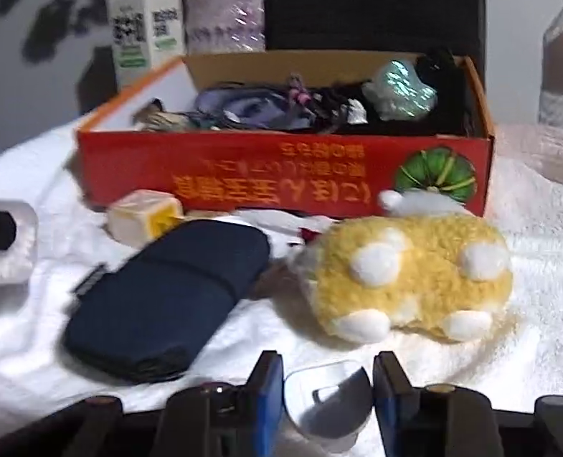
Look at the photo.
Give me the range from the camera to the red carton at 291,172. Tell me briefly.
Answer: The camera is 38.8 centimetres from the red carton at 291,172.
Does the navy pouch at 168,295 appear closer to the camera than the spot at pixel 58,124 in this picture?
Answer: yep
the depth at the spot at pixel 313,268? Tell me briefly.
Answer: Somewhere near 23.8 centimetres.
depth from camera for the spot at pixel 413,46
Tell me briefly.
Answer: About 56.6 centimetres from the camera.
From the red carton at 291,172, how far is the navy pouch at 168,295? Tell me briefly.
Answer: About 16.0 centimetres.
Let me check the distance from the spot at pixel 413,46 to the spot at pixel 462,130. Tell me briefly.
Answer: It's about 16.0 centimetres.
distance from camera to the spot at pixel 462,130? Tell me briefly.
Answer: 45.8 centimetres from the camera.
